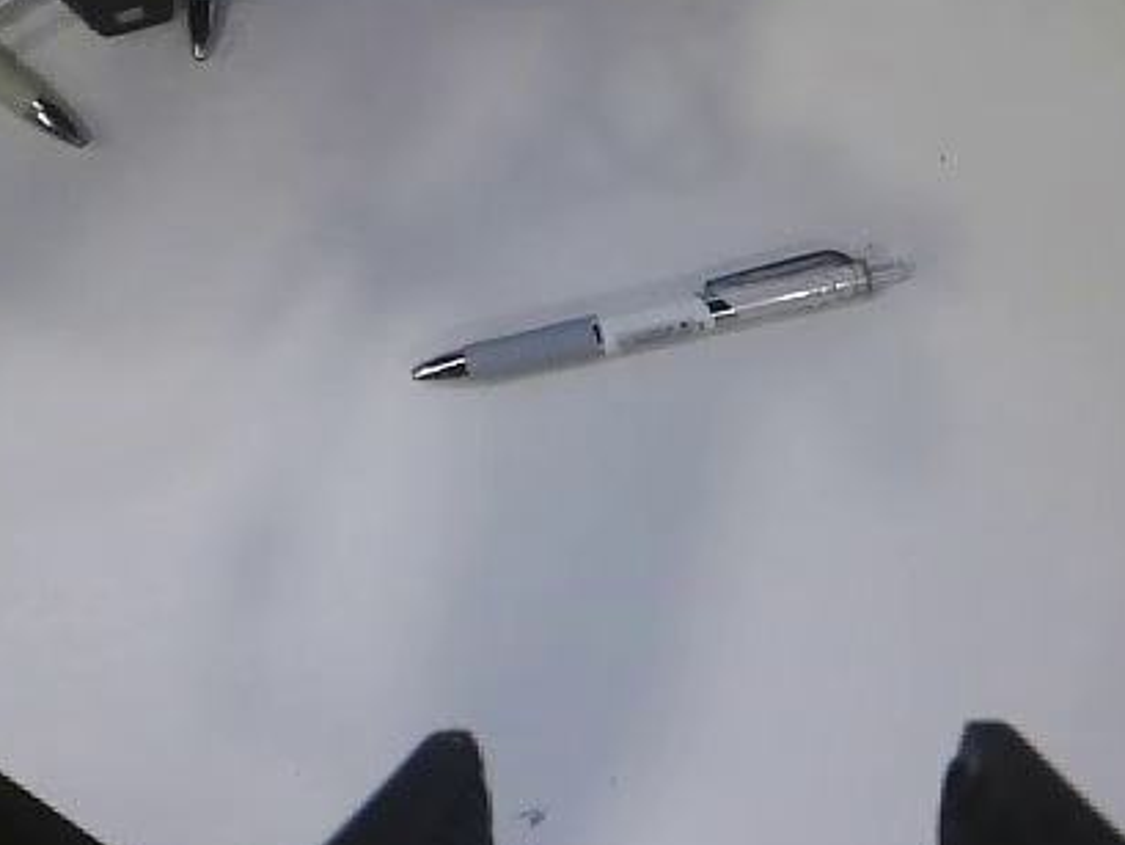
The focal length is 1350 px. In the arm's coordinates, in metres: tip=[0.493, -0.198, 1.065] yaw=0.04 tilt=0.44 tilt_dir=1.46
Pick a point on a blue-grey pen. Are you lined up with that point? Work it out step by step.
Blue-grey pen: pixel (823, 279)
Spot straight below the gripper: (626, 580)
Gap right in the picture ≈ 0.059 m
Gap up in the picture ≈ 0.090 m
Picture right, in the arm's axes = (cos(yaw), sin(yaw)) = (cos(0.04), sin(0.04)) = (0.999, 0.040)
Picture up, in the arm's axes = (-sin(yaw), cos(yaw)) = (-0.040, 0.999)
Move = gap right × picture right + gap up × picture up = 0.059 × (0.999, 0.040) + 0.090 × (-0.040, 0.999) = (0.055, 0.092) m
Goal = tip + move = (0.493, -0.198) + (0.055, 0.092) = (0.548, -0.106) m
Length of the move = √(0.055² + 0.092²) = 0.107 m
Lined up (within 0.02 m)? 0.107 ≥ 0.02, so no
